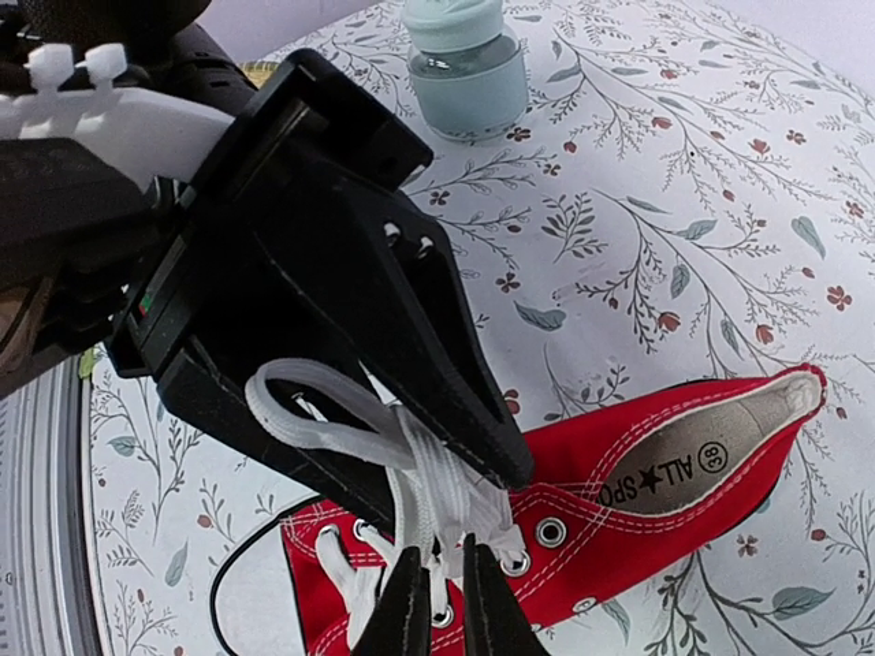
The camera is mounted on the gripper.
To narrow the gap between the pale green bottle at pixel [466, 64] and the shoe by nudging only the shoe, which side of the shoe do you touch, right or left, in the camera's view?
right
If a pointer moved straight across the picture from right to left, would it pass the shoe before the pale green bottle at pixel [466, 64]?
yes
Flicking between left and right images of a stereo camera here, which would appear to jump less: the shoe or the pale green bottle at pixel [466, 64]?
the pale green bottle
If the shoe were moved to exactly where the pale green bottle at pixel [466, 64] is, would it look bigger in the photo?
no
